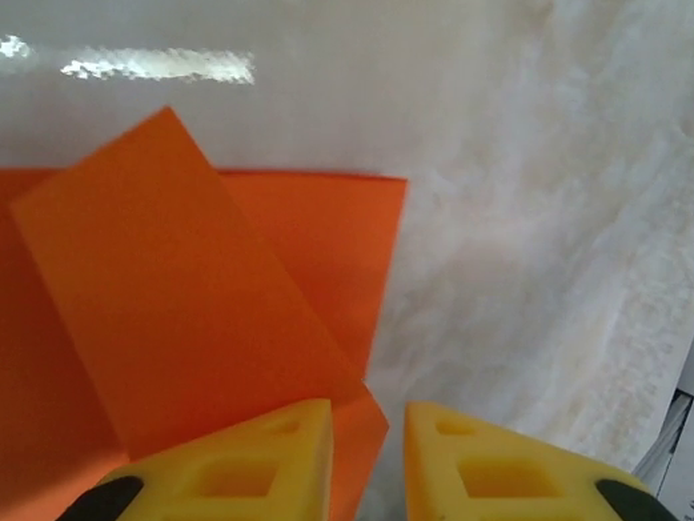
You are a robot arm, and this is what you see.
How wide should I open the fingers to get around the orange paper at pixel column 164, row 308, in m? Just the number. 0.030
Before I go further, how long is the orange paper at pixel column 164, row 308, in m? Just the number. 0.044
